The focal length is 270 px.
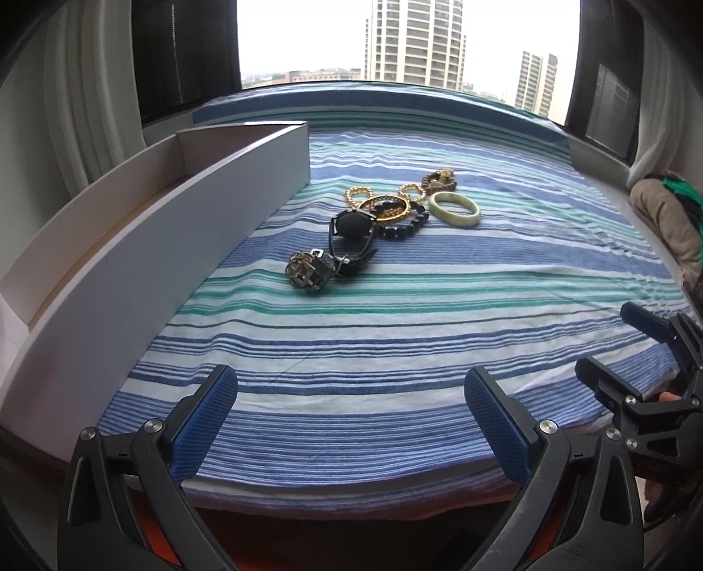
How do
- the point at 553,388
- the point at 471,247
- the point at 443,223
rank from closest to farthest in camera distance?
1. the point at 553,388
2. the point at 471,247
3. the point at 443,223

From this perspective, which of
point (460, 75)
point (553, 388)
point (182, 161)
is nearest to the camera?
point (553, 388)

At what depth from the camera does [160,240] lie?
0.185 meters

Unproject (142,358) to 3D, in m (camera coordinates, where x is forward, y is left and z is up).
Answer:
(0.190, 0.189, -0.061)

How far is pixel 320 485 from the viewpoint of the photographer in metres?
0.135

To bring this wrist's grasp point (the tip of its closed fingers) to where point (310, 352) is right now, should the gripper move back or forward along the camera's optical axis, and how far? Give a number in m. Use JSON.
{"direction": "forward", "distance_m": 0.074}

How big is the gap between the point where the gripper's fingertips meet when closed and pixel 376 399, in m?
0.066

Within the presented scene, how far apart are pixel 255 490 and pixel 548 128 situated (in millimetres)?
1121

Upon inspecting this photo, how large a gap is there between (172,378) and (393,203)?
308 millimetres

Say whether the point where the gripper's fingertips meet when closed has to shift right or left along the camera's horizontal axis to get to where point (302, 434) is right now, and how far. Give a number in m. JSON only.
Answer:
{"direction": "left", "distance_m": 0.030}

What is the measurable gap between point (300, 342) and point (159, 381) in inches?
5.11

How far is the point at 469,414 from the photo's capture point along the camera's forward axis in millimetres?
168

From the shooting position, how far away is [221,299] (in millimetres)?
239

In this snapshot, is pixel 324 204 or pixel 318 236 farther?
pixel 324 204

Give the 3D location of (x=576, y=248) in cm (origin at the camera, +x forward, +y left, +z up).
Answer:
(31.3, -35.9, 6.8)

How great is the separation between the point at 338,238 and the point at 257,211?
106 mm

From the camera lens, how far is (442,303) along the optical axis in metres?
0.239

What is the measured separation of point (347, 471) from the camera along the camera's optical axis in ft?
0.467

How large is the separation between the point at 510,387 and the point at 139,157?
0.625 meters

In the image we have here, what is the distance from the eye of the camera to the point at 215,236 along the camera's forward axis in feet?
0.828

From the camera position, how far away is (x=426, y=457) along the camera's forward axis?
0.484 feet

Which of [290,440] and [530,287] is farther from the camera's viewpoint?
[530,287]

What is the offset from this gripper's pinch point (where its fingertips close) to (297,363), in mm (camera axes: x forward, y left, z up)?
(68, 39, -19)

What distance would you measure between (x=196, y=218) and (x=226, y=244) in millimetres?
57

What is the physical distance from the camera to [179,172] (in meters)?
0.446

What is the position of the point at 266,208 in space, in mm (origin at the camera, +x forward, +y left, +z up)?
(322, 105, 105)

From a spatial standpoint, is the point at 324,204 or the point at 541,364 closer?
the point at 541,364
